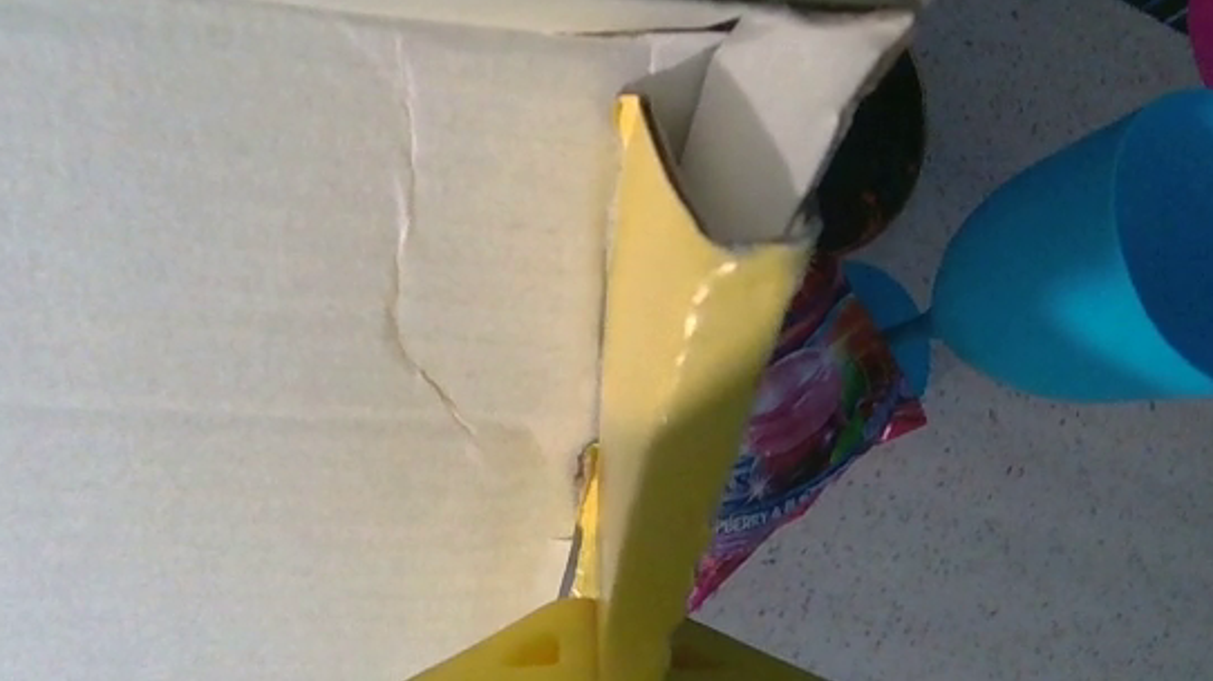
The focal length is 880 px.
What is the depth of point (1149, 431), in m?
0.432
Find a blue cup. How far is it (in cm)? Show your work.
Location: (1193, 303)
Opposite edges: (1125, 117), (1125, 399)
Apparent size = 399 - 117 = 282 px
True size ≈ 7.6 cm
Depth = focal length · true size / apparent size = 880 · 7.6 / 282 = 23.7 cm
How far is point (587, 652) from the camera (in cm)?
7.9
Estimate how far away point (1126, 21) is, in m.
0.484
